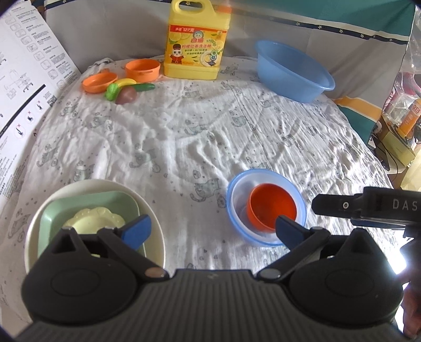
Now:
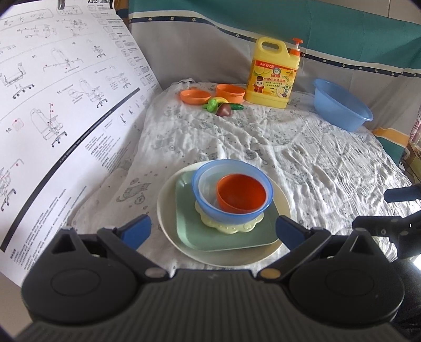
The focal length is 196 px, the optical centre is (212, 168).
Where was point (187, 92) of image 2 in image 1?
[92, 79]
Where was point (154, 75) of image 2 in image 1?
[71, 61]
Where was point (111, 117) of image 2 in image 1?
[7, 133]
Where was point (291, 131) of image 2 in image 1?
[214, 111]
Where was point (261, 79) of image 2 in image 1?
[178, 47]
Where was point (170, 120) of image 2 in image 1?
[63, 122]
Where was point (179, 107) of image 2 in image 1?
[78, 101]
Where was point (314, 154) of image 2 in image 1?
[241, 144]
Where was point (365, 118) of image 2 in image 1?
[323, 88]
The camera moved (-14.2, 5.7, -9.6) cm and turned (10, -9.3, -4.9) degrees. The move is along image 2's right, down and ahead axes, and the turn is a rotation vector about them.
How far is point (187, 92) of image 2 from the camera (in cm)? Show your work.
Same point in image 1: (92, 79)
Lens distortion: too large to triangulate
Depth ≈ 57.2 cm
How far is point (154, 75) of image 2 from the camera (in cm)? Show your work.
Same point in image 1: (71, 61)
Lens distortion: too large to triangulate
Depth ≈ 70.6 cm
